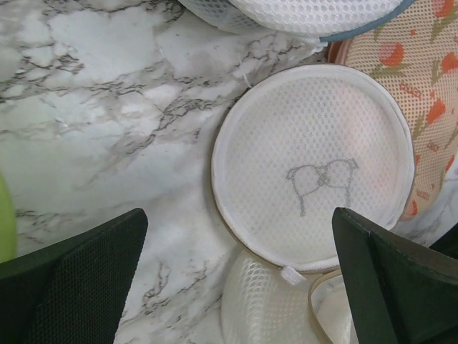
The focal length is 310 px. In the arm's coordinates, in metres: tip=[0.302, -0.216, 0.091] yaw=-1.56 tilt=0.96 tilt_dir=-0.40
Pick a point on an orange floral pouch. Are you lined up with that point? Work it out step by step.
Orange floral pouch: pixel (429, 54)
Spot straight below the gripper: (186, 199)
Error right in the picture ≈ 0.192 m
Error up in the picture ≈ 0.119 m
Picture right, in the arm's axes = (cos(yaw), sin(yaw)) = (cos(-1.56), sin(-1.56)) = (0.011, -1.000)
Picture up, in the arm's axes = (-sin(yaw), cos(yaw)) = (1.000, 0.011)
Move = error right × picture right + error up × picture up = 0.192 × (0.011, -1.000) + 0.119 × (1.000, 0.011) = (0.121, -0.191) m
Goal = tip + move = (0.302, -0.216) + (0.121, -0.191) = (0.423, -0.407) m
Distance to move = √(0.121² + (-0.191)²) = 0.226 m
Lined up (within 0.02 m)? 0.226 ≥ 0.02, so no
